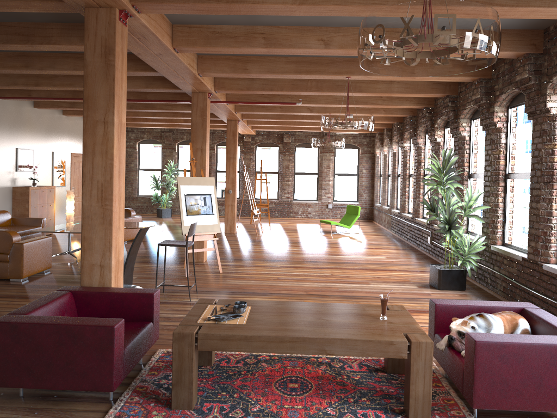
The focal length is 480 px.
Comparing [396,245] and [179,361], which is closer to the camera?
[179,361]

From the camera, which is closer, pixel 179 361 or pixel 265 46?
pixel 179 361

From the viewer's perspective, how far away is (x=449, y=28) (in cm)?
246

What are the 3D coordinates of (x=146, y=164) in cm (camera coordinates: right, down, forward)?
(-500, -86, 1826)

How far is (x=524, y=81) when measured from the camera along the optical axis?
5736 mm

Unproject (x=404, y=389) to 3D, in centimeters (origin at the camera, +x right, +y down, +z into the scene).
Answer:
(88, 141, 334)

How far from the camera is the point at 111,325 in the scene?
3235 mm

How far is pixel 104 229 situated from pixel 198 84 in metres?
4.11

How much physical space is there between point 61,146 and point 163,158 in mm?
5139

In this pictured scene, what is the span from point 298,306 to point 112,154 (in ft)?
6.91

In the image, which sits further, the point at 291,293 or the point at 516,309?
the point at 291,293

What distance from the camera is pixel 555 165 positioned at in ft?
18.0

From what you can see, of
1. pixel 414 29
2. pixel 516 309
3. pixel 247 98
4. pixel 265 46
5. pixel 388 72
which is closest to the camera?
pixel 414 29

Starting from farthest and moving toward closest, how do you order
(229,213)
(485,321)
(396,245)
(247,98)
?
(229,213) → (396,245) → (247,98) → (485,321)

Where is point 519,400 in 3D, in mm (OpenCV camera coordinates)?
(1551, 1373, 3098)

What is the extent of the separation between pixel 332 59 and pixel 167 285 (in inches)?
157

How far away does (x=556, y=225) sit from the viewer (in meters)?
5.51

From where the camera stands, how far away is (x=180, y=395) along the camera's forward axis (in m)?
3.27

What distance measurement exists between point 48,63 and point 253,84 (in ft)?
10.9

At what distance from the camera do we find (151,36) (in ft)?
16.9

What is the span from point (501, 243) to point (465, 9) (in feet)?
17.5

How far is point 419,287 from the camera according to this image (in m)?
7.21

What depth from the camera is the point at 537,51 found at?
5.59m
